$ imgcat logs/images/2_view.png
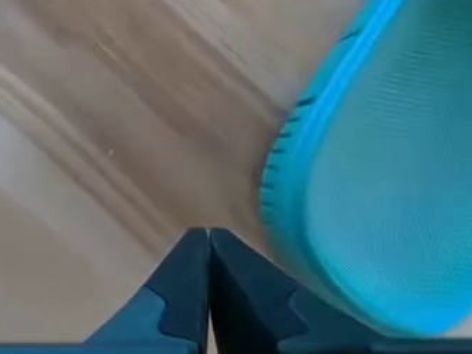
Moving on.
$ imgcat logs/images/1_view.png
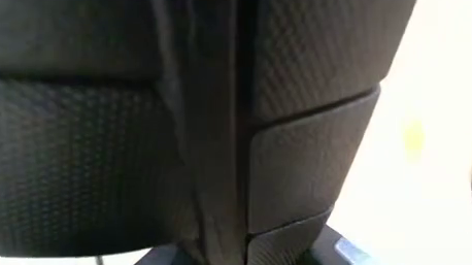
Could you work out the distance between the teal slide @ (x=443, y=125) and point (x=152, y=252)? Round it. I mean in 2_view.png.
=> Around 10 centimetres.
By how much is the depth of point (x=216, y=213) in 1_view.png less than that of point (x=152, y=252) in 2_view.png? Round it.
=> 8 centimetres.
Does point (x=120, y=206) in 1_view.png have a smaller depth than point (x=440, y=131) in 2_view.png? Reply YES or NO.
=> YES.
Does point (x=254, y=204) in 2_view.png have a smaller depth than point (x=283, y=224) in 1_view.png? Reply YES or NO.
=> NO.
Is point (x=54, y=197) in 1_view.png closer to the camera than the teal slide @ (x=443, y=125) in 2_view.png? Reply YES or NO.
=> YES.
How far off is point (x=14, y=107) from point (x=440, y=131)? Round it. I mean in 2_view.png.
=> Around 13 centimetres.
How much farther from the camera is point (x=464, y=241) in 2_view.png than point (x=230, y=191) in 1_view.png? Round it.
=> 10 centimetres.
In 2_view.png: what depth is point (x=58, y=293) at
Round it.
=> Around 14 centimetres.
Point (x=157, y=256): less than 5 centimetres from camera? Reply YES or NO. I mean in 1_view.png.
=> NO.
